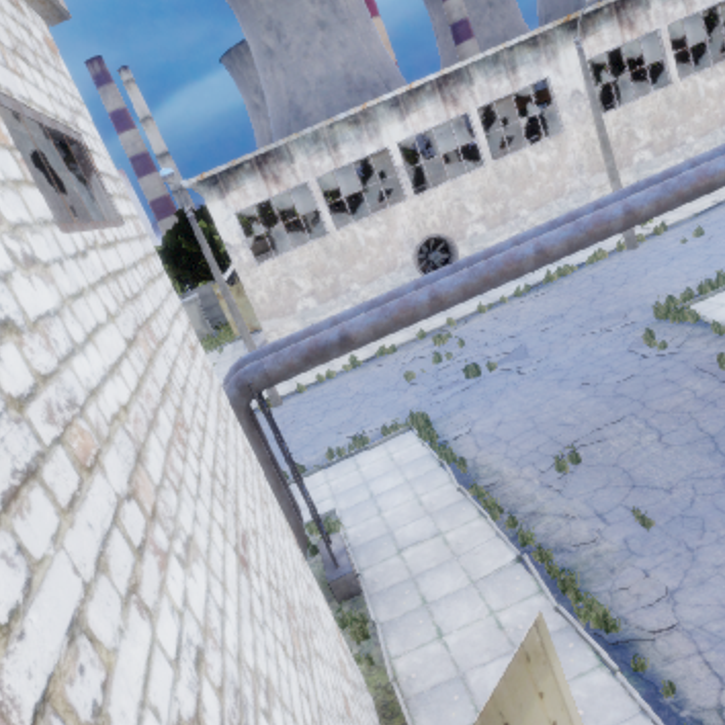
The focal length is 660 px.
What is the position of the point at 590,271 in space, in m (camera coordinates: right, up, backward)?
(9.65, 3.84, -28.80)

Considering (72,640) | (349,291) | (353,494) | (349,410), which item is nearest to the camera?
(72,640)

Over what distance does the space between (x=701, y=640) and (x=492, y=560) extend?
4.06 meters

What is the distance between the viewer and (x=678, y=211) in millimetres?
32281

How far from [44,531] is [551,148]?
33.5 m

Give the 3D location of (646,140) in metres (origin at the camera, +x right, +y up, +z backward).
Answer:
(13.69, 10.76, -33.22)

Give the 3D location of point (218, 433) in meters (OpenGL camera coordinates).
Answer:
(-1.64, -0.80, -7.26)

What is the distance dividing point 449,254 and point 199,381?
26.5 metres

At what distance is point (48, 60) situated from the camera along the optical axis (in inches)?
274

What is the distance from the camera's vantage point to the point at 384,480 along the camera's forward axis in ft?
59.1

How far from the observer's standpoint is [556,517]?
13.7 meters

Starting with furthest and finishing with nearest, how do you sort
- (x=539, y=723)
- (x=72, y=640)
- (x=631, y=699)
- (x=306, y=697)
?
(x=631, y=699) → (x=306, y=697) → (x=539, y=723) → (x=72, y=640)

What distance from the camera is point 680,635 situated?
32.6 feet

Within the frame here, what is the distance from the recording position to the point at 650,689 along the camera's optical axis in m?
9.27

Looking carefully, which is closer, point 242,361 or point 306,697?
point 306,697

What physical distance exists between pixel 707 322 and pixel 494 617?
12.4m

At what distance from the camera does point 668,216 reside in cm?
3229

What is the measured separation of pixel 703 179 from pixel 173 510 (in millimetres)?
12622

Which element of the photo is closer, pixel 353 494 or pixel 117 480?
pixel 117 480

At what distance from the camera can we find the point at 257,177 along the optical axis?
30013 millimetres

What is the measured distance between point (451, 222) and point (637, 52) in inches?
1407

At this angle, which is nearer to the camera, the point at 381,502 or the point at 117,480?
the point at 117,480

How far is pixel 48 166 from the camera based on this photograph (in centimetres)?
750
